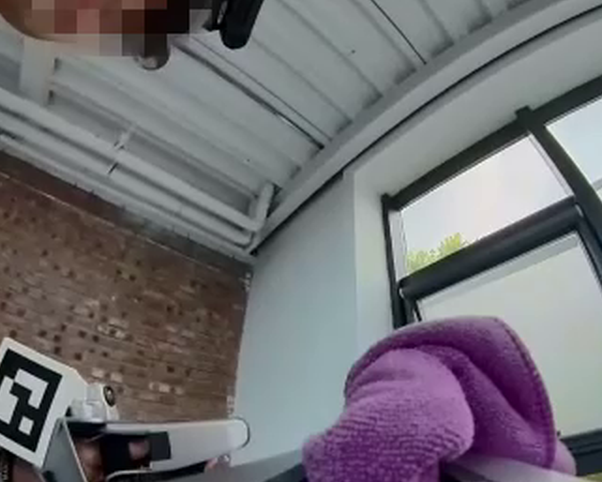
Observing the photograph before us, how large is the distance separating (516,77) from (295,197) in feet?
4.678

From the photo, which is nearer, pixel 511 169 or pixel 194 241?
pixel 511 169

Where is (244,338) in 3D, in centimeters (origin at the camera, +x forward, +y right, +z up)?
(183.6, -38.9, -62.5)

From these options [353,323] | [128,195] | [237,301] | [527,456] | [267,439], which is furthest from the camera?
[237,301]

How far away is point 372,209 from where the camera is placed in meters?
1.542

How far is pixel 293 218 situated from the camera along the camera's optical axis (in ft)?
6.680

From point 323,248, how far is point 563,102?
1462mm

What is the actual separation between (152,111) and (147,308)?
45.40 inches

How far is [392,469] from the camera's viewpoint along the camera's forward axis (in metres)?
0.056

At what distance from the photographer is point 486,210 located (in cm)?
117.2

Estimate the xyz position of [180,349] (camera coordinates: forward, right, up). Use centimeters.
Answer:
(161.7, -73.4, -60.8)

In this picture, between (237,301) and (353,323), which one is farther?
(237,301)

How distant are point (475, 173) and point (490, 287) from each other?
0.669 meters

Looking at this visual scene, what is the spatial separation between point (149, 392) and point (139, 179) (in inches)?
47.34

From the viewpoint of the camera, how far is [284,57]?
1.456 metres

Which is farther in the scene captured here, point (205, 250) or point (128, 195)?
point (205, 250)

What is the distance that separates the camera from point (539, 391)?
62mm

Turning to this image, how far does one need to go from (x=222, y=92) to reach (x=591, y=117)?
190.8cm

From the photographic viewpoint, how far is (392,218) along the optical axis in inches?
62.20

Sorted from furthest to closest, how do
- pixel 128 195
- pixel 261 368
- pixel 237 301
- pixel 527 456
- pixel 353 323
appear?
pixel 237 301 → pixel 128 195 → pixel 261 368 → pixel 353 323 → pixel 527 456

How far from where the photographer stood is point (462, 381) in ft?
0.251

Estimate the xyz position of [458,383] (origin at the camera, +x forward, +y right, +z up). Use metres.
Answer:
(0.076, 0.051, -0.047)

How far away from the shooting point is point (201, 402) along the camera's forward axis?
150.3cm
